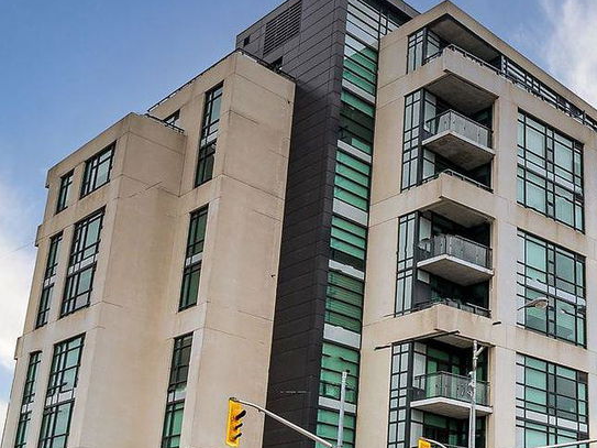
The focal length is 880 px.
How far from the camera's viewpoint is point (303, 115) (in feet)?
148

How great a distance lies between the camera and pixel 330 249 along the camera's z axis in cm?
4081

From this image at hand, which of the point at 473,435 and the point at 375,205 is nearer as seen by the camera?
the point at 473,435

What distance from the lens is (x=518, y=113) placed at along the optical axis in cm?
4311

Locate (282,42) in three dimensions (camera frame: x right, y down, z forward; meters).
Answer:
(-0.67, -9.83, 49.99)

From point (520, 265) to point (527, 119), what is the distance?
8242 mm

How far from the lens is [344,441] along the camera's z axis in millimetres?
38686

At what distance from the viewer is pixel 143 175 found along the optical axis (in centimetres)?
4527

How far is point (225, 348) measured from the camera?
131 ft

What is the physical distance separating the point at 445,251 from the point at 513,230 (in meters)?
4.06

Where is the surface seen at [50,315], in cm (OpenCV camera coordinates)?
(-1214, 467, 4707)

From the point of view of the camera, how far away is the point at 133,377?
137ft

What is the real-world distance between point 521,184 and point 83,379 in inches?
866

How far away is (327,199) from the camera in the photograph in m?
41.5

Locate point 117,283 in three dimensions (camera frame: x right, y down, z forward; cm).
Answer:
(-810, 280, 4277)

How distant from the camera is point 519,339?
38.0 meters

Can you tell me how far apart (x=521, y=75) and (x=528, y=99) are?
539 cm

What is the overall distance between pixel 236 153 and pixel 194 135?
4.23 m

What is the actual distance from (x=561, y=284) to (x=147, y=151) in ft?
69.6

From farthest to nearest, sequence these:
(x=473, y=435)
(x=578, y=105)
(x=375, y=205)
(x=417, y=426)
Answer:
(x=578, y=105) > (x=375, y=205) > (x=417, y=426) > (x=473, y=435)

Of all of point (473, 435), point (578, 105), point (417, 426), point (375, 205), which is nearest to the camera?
point (473, 435)

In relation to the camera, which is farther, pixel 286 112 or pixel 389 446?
pixel 286 112

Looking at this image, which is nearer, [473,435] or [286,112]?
[473,435]
